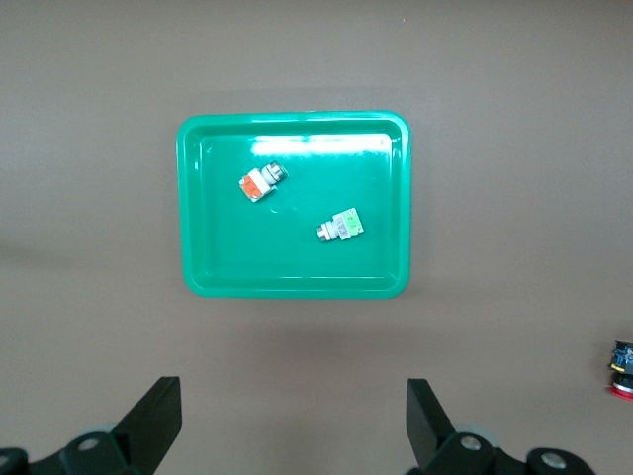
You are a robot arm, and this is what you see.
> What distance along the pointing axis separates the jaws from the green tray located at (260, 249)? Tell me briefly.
Around 42.5 centimeters to go.
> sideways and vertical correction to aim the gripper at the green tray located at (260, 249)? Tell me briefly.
About 8.0 centimeters to the left and 1.3 centimeters up.
